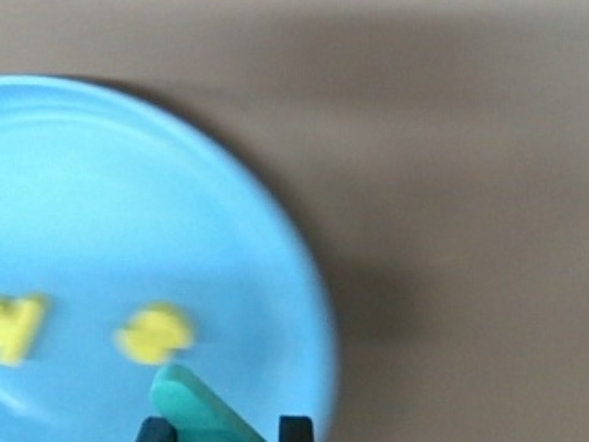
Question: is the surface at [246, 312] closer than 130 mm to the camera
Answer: No.

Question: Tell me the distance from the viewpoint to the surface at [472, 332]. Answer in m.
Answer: The camera sees the surface at [472, 332] at a depth of 0.262 m.

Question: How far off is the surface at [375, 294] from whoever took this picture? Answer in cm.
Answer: Measured from the camera, the surface at [375, 294] is 26.1 cm away.

